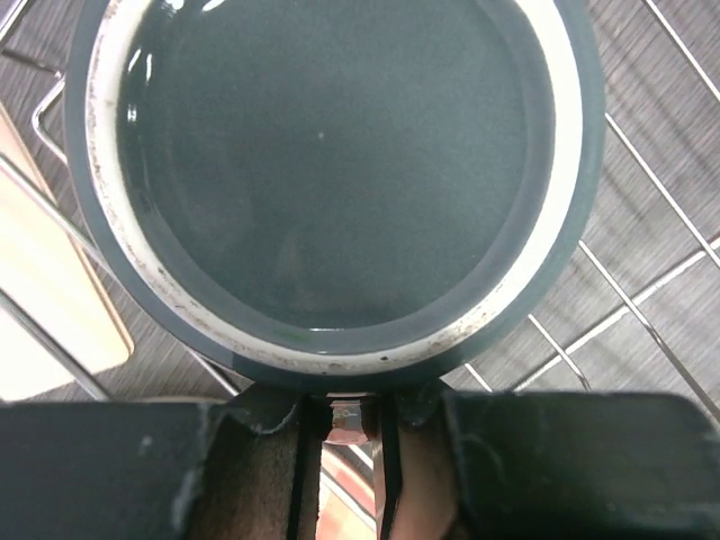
**Question:** camera to the spot at (146, 138) distance pls
A) 0.08 m
B) 0.57 m
C) 0.15 m
D) 0.29 m
**Answer:** A

**Question:** does the spot at (442, 345) sit closer to the lens than the spot at (681, 392) does
A) Yes
B) No
**Answer:** A

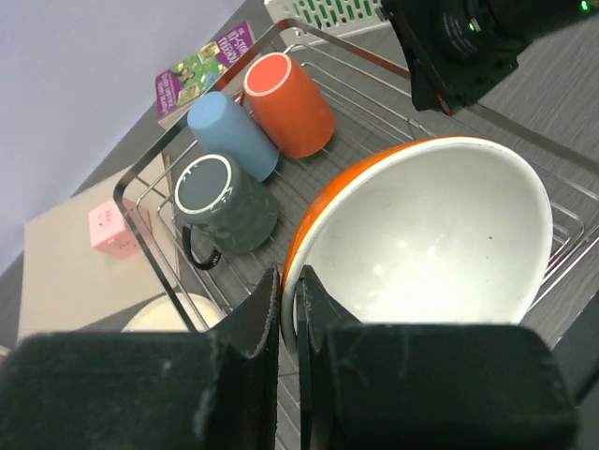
**Question:** camera to the spot at (438, 67) distance pls
A) 0.25 m
B) 0.70 m
C) 0.42 m
**Answer:** A

**Question:** does the spot at (166, 77) sit closer to the lens than the spot at (472, 67) does
A) Yes
B) No
**Answer:** B

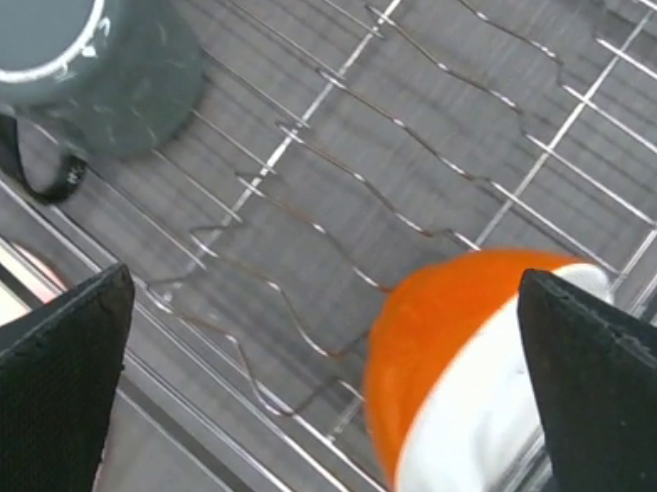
**Question:** camera to the spot at (585, 281) distance pls
A) 0.23 m
B) 0.12 m
**Answer:** A

**Question:** does the spot at (622, 353) sit closer to the lens than the spot at (335, 86) does
A) Yes
B) No
**Answer:** A

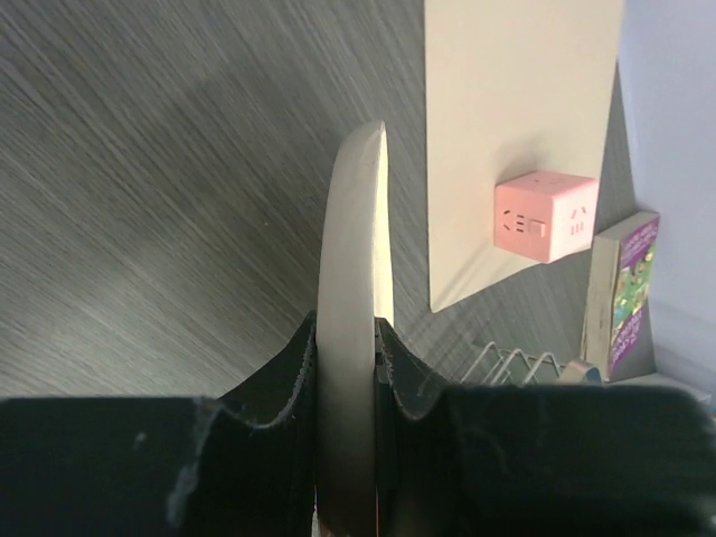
**Question:** camera to the spot at (539, 310) distance pls
A) 0.32 m
B) 0.49 m
C) 0.14 m
D) 0.21 m
**Answer:** B

**Question:** does the spot at (667, 71) sit closer to the lens than the spot at (417, 60) does
A) Yes
B) No
**Answer:** B

